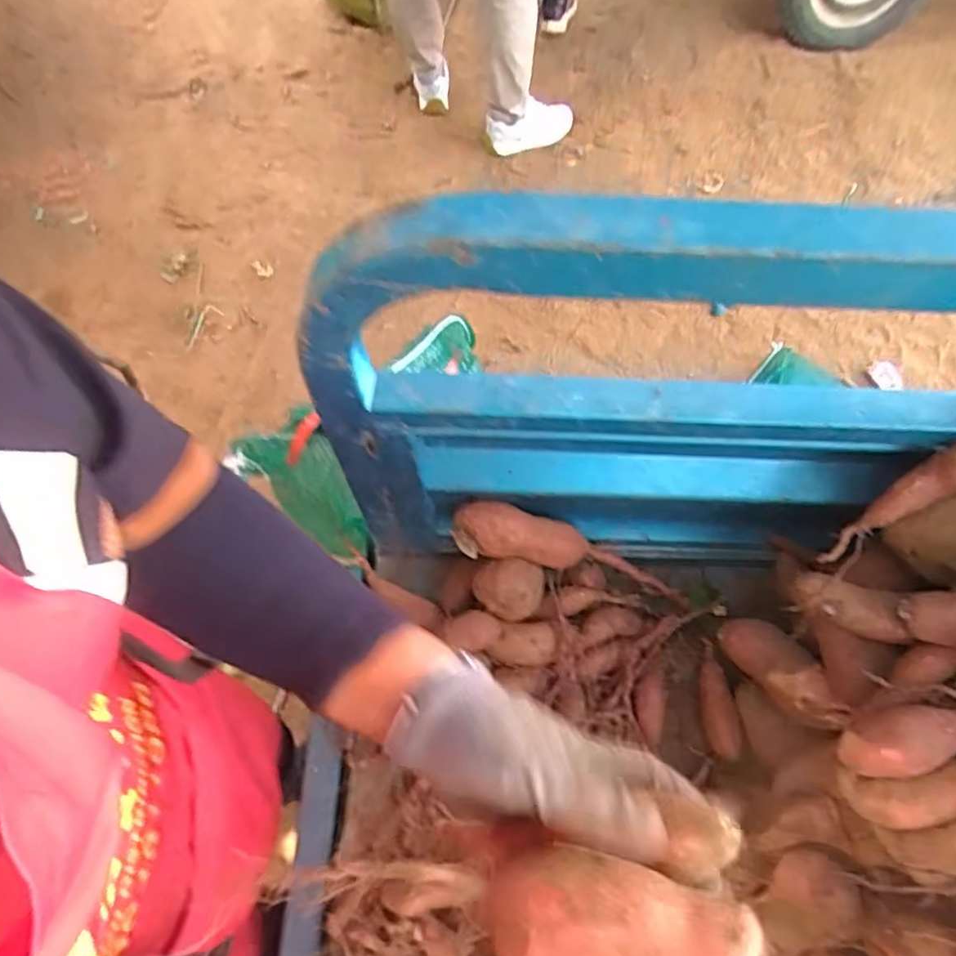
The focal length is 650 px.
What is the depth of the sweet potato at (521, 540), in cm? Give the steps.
Opposite edges: (452, 524), (591, 545)
Actual size ≈ 14.3 cm
Size in pixels = √((591 - 452)² + (545 - 524)²) = 141 px
Distance from the camera = focal length × actual size / size in pixels = 650 × 14.3 / 141 = 65.9 cm
